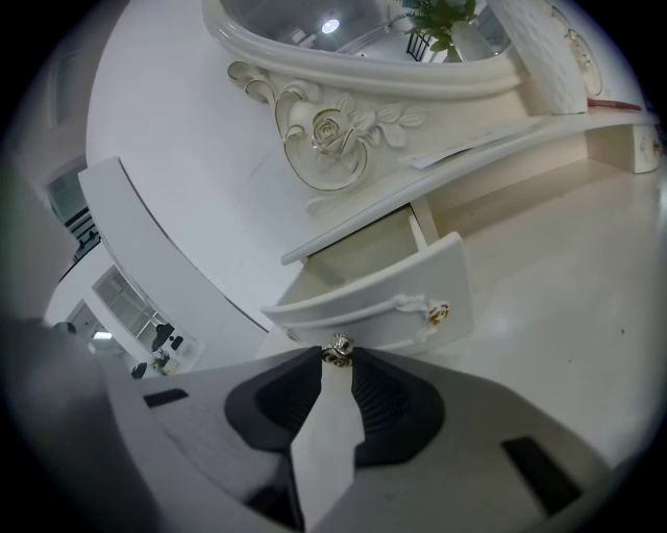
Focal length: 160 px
Operator: Work out how far the carved rose seen at (327,136) is from the camera's viewpoint. Report lengths in centimetres. Just the number.
Robot: 17
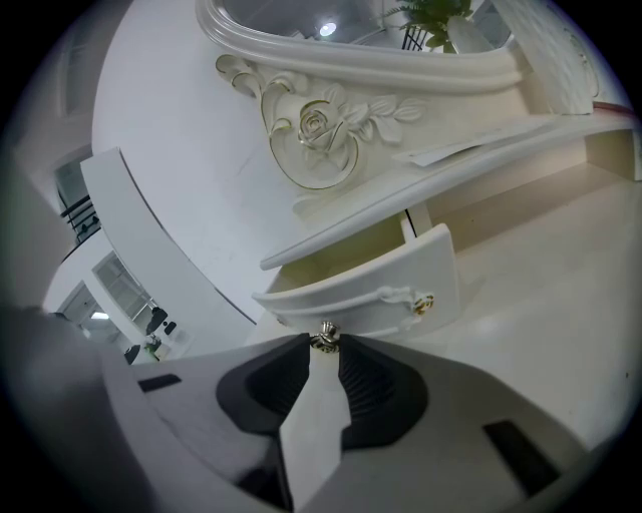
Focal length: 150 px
Operator: Work out how far the surface at (277,300) is from the camera's viewpoint. Report lengths in centimetres. Just the number.
Robot: 12
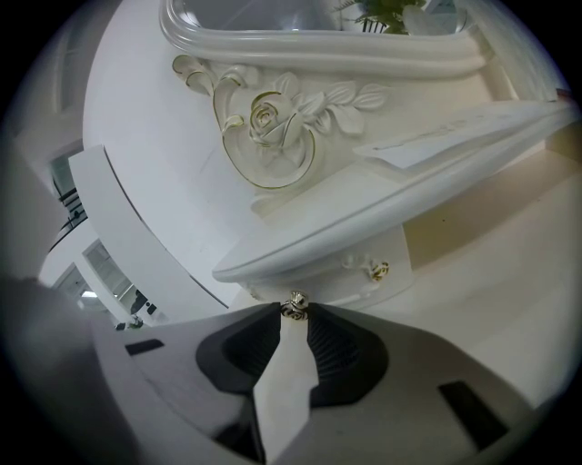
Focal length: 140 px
Operator: Work out how far the surface at (376,143) is from the camera's viewpoint. Report lengths in centimetres. Just the number.
Robot: 12
